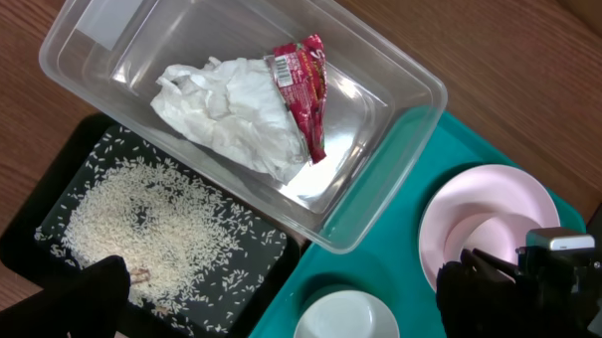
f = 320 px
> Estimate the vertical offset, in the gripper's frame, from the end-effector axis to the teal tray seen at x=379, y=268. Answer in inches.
Down by 8.9 inches.
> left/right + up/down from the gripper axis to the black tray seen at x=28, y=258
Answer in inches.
Left by 11.2 inches; down by 7.2 inches.
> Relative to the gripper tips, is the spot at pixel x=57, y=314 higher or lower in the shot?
Lower.
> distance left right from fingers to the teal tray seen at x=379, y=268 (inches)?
Right by 4.6 inches.
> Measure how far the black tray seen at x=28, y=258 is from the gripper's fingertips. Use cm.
39.3 centimeters.
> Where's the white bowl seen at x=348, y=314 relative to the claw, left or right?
Right.
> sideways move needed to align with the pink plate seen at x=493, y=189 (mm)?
Right by 259 millimeters.
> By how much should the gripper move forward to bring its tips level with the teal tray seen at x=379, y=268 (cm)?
23.1 centimeters.
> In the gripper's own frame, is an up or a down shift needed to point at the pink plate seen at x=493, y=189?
Down.
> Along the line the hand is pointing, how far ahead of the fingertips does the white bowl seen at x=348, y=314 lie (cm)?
20.2 centimeters.
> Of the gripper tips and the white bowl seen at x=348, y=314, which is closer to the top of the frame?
The gripper tips.
